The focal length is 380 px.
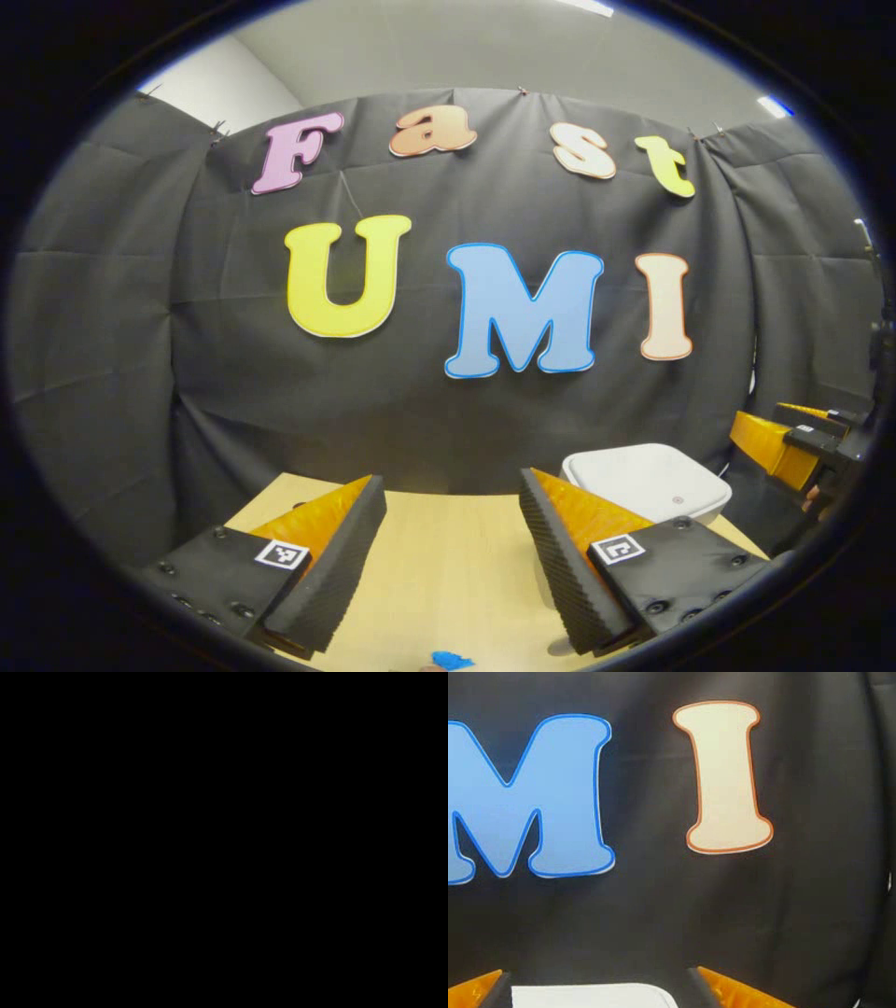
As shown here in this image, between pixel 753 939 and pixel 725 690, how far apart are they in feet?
1.79

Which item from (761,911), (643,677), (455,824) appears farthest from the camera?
(761,911)

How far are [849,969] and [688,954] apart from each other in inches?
15.92

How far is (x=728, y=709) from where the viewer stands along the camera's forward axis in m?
0.64

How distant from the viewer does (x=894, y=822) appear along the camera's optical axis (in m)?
0.70

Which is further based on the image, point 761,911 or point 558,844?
point 761,911

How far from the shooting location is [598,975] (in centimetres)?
60.9

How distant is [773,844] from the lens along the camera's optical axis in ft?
2.27

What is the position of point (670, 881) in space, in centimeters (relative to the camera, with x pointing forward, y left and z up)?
(63.1, 0.2, -8.2)

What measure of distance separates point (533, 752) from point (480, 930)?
35.3cm

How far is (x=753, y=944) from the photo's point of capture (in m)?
0.70

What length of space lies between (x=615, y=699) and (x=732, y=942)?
54.8 centimetres

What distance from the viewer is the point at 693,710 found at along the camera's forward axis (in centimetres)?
62.4

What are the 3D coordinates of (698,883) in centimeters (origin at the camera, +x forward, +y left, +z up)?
(64.7, -4.9, -8.8)

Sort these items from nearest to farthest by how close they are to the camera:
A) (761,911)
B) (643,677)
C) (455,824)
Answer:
1. (455,824)
2. (643,677)
3. (761,911)

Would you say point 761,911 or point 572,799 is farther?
point 761,911

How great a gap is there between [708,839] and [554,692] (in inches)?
15.30

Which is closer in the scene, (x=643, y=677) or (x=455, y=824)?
(x=455, y=824)

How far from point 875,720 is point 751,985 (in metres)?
0.72

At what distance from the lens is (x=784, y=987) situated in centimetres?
72.4

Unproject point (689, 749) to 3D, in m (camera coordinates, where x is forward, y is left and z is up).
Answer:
(0.628, -0.035, 0.180)

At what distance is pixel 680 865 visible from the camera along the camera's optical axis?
63.5cm

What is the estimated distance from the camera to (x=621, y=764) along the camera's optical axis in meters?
0.59
